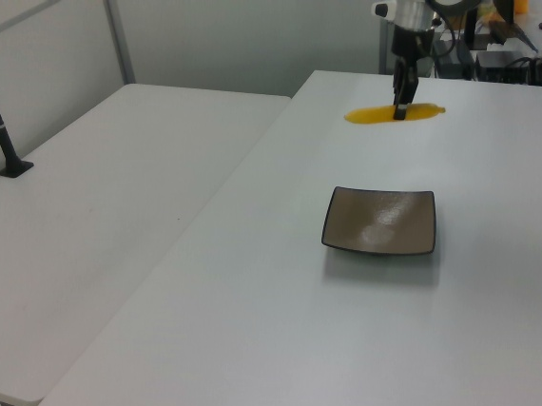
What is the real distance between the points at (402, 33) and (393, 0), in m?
0.064
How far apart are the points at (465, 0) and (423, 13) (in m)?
0.138
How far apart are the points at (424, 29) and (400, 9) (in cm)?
5.8
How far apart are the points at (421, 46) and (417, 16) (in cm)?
5.8
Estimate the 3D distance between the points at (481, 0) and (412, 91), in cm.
23.3
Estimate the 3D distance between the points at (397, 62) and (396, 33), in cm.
6.7
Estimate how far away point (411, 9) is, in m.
1.041
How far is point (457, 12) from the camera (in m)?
0.931
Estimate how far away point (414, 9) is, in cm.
104.0
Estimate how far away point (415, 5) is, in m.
1.035
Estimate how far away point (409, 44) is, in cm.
108.0
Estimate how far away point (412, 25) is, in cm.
105.5
